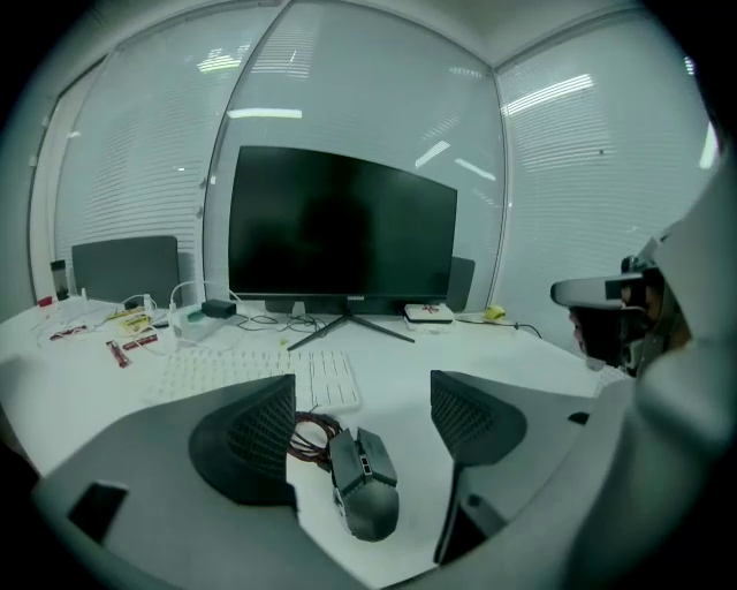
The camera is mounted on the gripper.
What's the distance from my viewpoint to the point at (327, 409)? Give it in centimeters. Answer in JSON.
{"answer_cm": 21.6}

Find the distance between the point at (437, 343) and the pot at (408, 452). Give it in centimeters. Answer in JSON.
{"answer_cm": null}

distance the point at (243, 181) and the point at (499, 378)
Give it in centimeters. Answer in JSON.
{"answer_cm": 73.1}

Point to the worktop, then give the depth in centimeters. Answer in JSON.
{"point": [524, 358], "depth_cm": 39.9}

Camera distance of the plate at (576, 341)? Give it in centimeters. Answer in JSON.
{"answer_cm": null}

